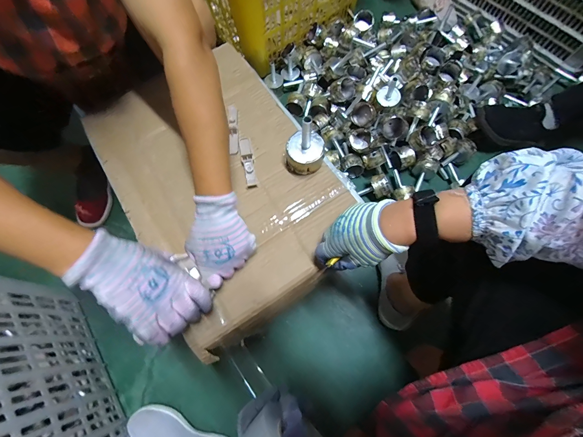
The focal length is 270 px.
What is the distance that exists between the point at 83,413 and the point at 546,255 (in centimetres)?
73.5

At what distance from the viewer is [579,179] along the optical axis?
23.8 cm

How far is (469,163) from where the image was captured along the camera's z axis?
815 millimetres

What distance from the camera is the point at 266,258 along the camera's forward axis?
16.70 inches

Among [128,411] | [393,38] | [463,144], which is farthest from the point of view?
[393,38]

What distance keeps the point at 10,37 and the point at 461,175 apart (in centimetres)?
100.8

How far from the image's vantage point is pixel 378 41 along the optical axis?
845 millimetres

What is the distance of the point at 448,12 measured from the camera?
95.9 centimetres

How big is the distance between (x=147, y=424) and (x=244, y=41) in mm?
1001

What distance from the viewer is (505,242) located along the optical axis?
0.261 m

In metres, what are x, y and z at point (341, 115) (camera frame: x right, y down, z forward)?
(0.142, -0.289, 0.762)

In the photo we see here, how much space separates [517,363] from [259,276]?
335 millimetres

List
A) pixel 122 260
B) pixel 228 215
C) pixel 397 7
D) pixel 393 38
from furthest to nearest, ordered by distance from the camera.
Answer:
1. pixel 397 7
2. pixel 393 38
3. pixel 228 215
4. pixel 122 260

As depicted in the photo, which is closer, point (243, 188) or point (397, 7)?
point (243, 188)

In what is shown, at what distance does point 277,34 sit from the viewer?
0.845 m

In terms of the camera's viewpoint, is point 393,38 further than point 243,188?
Yes

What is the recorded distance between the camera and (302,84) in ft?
2.946

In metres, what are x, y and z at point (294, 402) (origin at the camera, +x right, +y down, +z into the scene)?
(0.004, 0.205, 0.303)

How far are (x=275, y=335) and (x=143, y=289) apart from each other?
0.450 m

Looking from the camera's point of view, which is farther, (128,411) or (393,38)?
(393,38)

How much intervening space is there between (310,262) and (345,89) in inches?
24.69

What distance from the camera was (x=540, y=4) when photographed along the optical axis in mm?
864

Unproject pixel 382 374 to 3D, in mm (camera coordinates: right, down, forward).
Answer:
(212, 363, 634)
